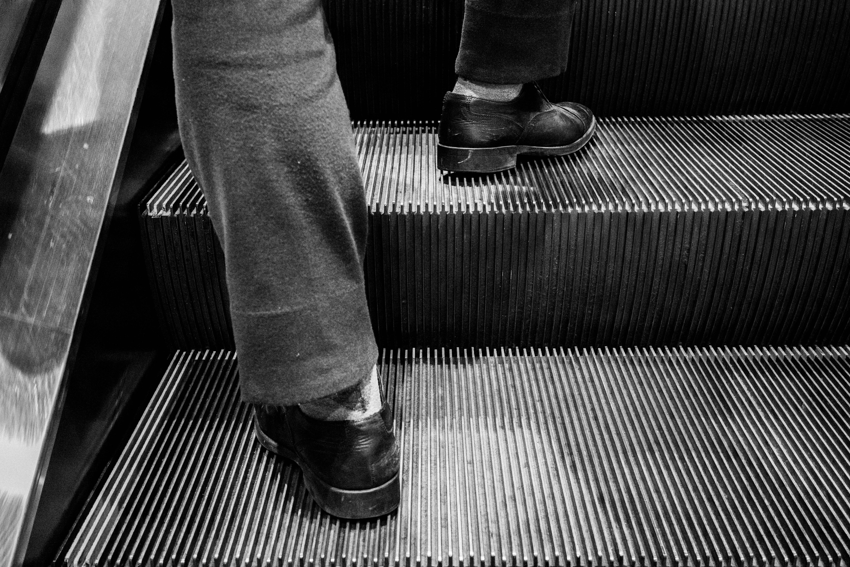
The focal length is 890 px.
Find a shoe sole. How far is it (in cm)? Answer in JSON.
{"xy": [501, 154], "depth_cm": 164.2}
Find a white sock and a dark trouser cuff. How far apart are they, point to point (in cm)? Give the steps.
White sock: pixel (348, 402), depth ≈ 126.8 cm
Dark trouser cuff: pixel (304, 350), depth ≈ 112.1 cm
Difference in the image plane ≈ 9.5 cm
Depth difference = 126.8 − 112.1 = 14.7 cm
Total distance = √(difference in the image plane² + depth difference²) = √(9.5² + 14.7²) = 17.5 cm
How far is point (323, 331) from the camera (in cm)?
111.9
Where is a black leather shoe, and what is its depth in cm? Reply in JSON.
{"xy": [508, 130], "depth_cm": 163.7}
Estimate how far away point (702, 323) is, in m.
1.570
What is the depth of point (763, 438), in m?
1.399
